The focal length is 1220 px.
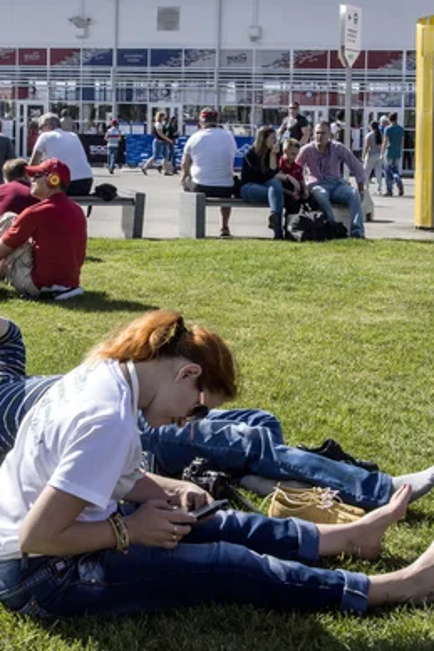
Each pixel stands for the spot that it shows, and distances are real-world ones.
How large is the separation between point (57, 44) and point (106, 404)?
47.7 m

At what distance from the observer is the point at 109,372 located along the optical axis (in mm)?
3423

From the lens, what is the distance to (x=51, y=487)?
3.29 metres

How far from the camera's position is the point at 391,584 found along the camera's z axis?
3.86 meters

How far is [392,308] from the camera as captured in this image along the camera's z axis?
9802 mm

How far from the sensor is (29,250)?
392 inches

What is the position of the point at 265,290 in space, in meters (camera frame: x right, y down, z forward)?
(0.42, -0.31, 10.64)

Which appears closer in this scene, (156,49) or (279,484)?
(279,484)

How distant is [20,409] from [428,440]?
1.97m

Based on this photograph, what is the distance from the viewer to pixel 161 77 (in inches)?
1875

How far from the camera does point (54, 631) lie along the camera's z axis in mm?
3679

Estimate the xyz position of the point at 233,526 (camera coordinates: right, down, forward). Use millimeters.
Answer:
(54, 653, 3964)

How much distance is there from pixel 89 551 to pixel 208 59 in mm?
44908

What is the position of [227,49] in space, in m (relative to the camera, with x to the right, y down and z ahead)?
(0.39, -10.62, 46.67)

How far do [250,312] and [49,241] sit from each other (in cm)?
170

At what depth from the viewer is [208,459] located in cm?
497

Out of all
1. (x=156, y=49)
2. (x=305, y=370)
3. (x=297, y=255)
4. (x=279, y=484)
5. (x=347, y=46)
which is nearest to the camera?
(x=279, y=484)

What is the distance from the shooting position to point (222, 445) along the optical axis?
4972 millimetres

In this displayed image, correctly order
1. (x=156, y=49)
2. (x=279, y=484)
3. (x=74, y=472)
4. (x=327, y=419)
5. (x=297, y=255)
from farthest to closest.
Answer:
(x=156, y=49), (x=297, y=255), (x=327, y=419), (x=279, y=484), (x=74, y=472)

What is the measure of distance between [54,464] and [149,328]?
1.57 feet

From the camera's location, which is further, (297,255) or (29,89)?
(29,89)

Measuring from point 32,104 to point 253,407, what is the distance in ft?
149

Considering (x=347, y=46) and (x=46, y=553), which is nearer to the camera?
(x=46, y=553)
